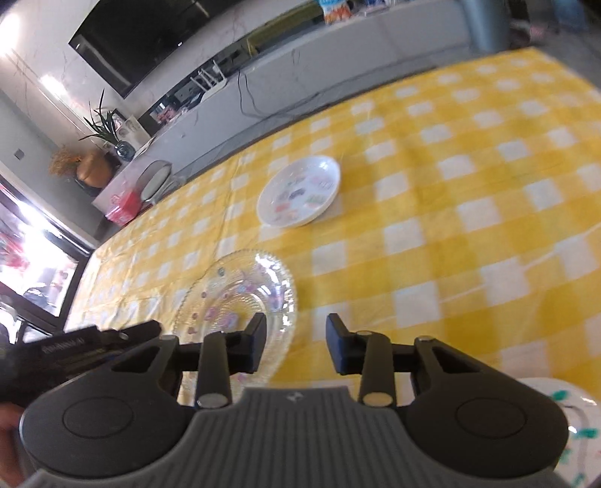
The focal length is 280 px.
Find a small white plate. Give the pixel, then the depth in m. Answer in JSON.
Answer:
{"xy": [298, 191], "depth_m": 0.292}

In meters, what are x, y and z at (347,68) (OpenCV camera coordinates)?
(0.266, -0.964, 1.227)

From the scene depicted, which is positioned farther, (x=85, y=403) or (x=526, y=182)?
(x=526, y=182)

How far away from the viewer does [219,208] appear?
1.208ft

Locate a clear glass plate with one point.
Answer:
(236, 296)

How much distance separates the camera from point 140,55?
48.53 inches

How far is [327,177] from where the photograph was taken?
273 mm

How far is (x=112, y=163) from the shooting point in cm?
201.3

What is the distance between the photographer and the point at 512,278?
141mm

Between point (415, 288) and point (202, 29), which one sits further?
point (202, 29)

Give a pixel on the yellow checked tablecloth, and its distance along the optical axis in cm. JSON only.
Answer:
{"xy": [450, 187], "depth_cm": 20.0}

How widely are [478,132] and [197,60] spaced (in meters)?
1.786

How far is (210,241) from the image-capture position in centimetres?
33.7

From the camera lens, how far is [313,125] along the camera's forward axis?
363 mm

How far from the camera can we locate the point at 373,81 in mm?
1153

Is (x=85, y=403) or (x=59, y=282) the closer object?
(x=85, y=403)

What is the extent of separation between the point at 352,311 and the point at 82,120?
2540 millimetres

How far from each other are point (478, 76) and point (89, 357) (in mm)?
492

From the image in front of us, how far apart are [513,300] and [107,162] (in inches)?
105.64

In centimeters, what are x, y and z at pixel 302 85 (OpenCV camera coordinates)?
(3.2, -90.7, 132.4)
